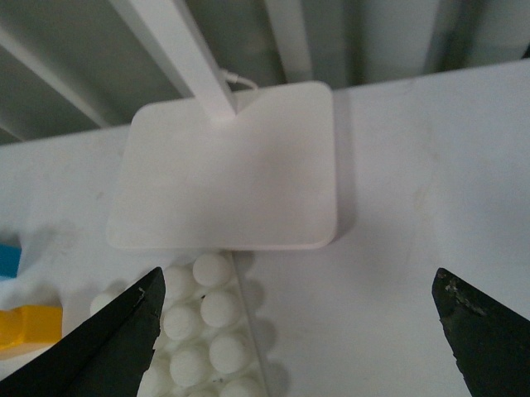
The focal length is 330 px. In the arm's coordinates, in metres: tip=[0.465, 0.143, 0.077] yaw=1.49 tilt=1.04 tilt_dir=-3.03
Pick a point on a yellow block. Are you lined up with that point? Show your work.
Yellow block: at (30, 328)
Spot straight below the gripper: (339, 333)
Error right in the image: about -0.249 m
Error up in the image: about 0.003 m
Image right, in the arm's axes = (cos(yaw), sin(yaw)) = (cos(1.49), sin(1.49)) = (0.081, 0.997)
Image up, in the arm's axes = (-sin(yaw), cos(yaw)) = (-0.997, 0.081)
Move = error right * image right + error up * image up = -0.249 * (0.081, 0.997) + 0.003 * (-0.997, 0.081) = (-0.023, -0.248) m
Goal = tip + move = (0.465, 0.143) + (-0.023, -0.248) = (0.442, -0.105) m
Distance to move = sqrt((-0.023)^2 + (-0.248)^2) = 0.249 m
Lined up (within 0.02 m)? 0.249 >= 0.02, so no
